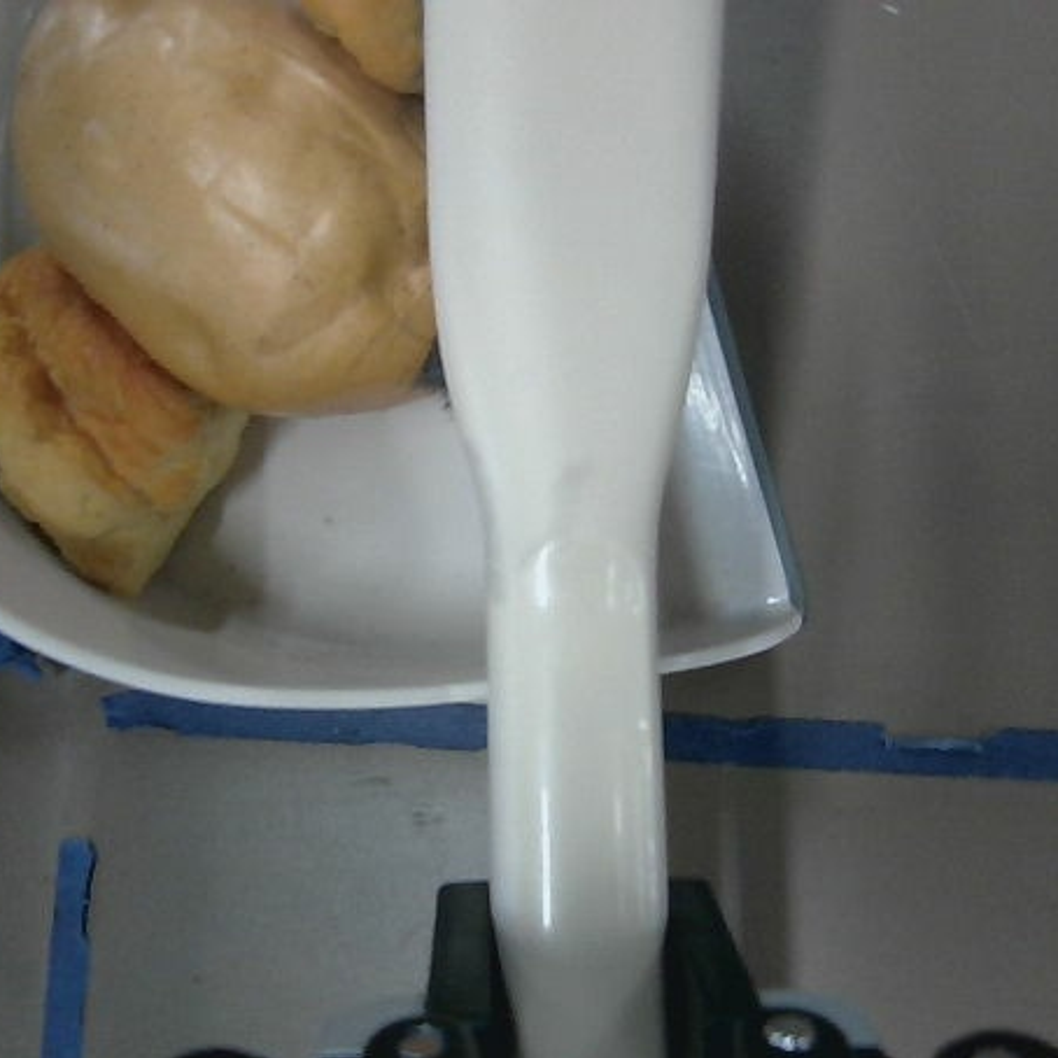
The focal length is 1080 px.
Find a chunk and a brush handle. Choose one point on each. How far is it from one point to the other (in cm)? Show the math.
Chunk: at (80, 432), depth ~ 21.0 cm
Brush handle: at (569, 467), depth ~ 14.5 cm
Difference across the image ~ 9.1 cm
Depth difference = 21.0 - 14.5 = 6.5 cm
Distance = sqrt(difference across the image**2 + depth difference**2) = sqrt(9.1**2 + 6.5**2) = 11.2 cm
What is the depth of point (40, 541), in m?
0.22
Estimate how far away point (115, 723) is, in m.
0.24
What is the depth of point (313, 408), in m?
0.21
